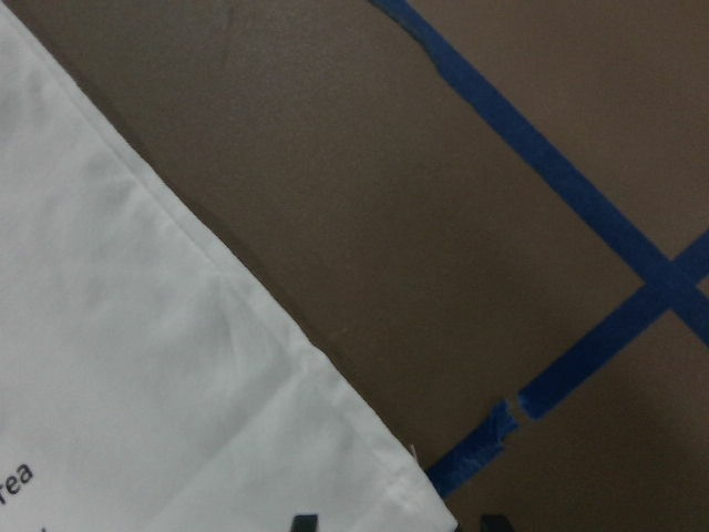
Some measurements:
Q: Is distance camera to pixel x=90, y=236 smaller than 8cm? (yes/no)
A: No.
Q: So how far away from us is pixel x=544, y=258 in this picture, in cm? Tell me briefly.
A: Pixel x=544, y=258 sits about 16.4cm away.
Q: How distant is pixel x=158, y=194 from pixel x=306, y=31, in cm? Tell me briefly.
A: Close to 8.0cm.
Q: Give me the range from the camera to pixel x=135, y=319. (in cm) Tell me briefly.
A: Roughly 18.1cm.
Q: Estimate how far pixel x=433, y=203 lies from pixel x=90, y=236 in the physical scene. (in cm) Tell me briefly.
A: The distance is about 12.5cm.
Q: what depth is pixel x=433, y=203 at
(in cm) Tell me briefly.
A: Looks like 17.2cm.
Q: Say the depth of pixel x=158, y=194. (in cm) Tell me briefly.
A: 18.7cm or so.
